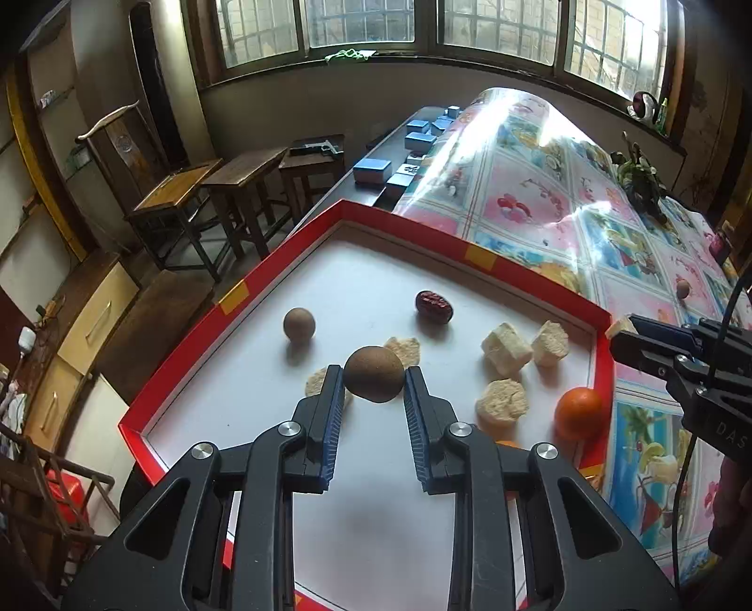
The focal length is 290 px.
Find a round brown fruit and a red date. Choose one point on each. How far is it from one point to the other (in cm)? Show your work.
Round brown fruit: pixel (374, 374), depth ~ 11.0 cm
Red date: pixel (429, 304), depth ~ 19.0 cm
Offset across the image ~ 4.6 cm
Depth offset = 19.0 - 11.0 = 8.0 cm
Distance = sqrt(offset across the image**2 + depth offset**2) = sqrt(4.6**2 + 8.0**2) = 9.2 cm
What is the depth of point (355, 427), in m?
0.154
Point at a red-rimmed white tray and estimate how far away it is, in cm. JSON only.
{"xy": [372, 542], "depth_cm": 11.4}
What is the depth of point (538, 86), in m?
0.800
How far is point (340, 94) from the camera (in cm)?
112.1
